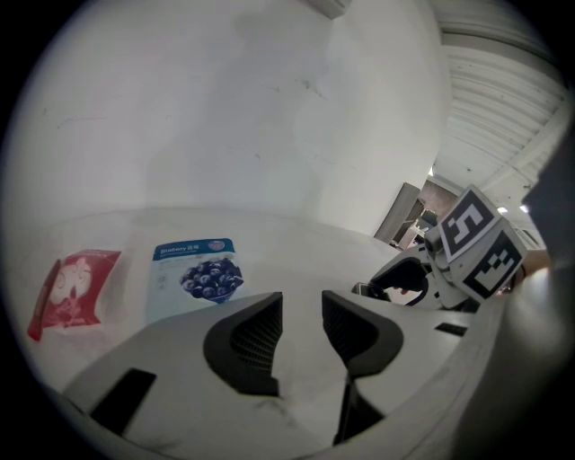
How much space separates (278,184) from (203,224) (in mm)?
193

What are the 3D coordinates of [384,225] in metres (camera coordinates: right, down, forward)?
(0.660, -0.005, 0.873)

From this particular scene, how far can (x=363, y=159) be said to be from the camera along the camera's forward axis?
430 mm

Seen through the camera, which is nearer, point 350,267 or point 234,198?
point 350,267

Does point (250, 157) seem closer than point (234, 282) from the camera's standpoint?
No

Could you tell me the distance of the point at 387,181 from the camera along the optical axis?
60.4 cm

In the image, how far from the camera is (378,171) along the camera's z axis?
1.687 ft

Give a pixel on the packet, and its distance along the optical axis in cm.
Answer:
(196, 278), 13.2 cm

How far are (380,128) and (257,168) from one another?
1.572 feet

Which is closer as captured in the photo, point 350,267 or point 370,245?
point 350,267

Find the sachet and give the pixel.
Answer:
(79, 288)

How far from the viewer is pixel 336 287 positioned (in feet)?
0.655

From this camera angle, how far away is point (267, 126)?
240 mm

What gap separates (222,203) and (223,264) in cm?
16.6

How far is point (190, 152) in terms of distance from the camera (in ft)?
0.633

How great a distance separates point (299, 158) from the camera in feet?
1.042

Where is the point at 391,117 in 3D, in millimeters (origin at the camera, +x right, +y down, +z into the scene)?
(388, -438, 378)

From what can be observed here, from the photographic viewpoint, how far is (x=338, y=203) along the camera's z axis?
490 mm

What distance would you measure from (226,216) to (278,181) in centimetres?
14.8
